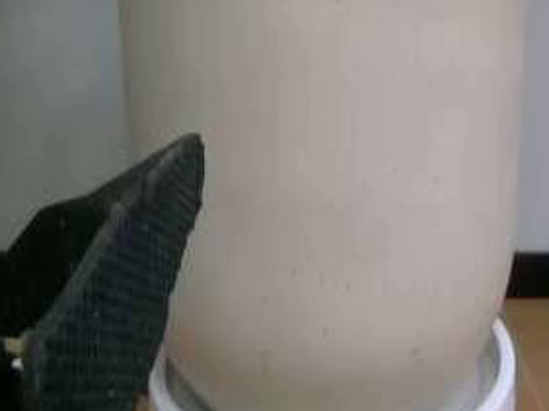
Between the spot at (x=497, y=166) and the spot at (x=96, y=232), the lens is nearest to the spot at (x=96, y=232).
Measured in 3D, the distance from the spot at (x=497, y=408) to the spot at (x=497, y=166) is 0.18 m.
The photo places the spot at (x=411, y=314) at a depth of 0.50 m.
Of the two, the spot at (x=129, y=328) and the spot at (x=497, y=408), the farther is the spot at (x=497, y=408).
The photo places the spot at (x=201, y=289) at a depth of 0.53 m.
